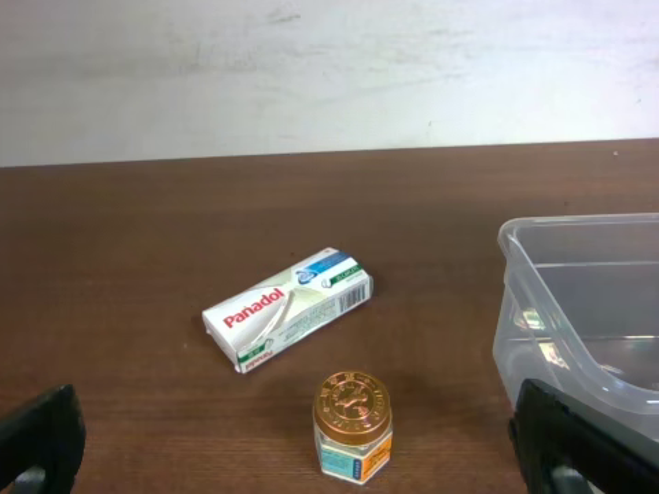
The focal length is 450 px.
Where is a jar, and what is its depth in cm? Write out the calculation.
Pixel: (350, 402)
Edges: (315, 428), (391, 428)
Apparent size = 391 - 315 = 76 px
True size ≈ 3.8 cm
Distance from the camera = focal length × true size / apparent size = 450 × 3.8 / 76 = 22.5 cm
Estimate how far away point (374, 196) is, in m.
0.51
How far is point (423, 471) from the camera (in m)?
0.24
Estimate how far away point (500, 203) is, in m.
0.48
